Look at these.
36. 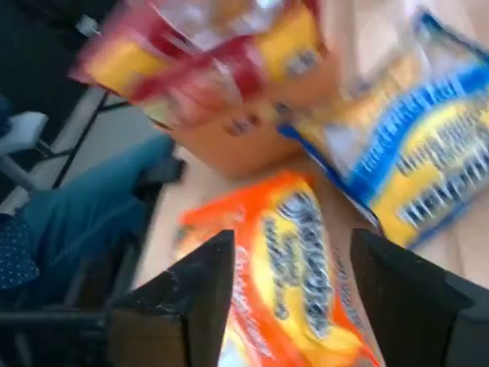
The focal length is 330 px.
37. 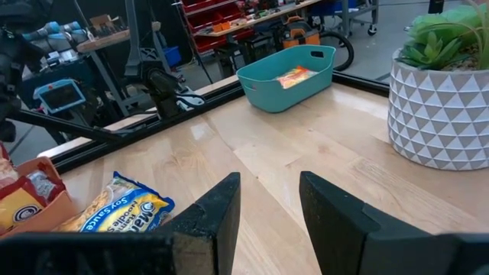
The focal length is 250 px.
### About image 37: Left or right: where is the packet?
Left

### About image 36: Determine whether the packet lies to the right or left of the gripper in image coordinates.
Right

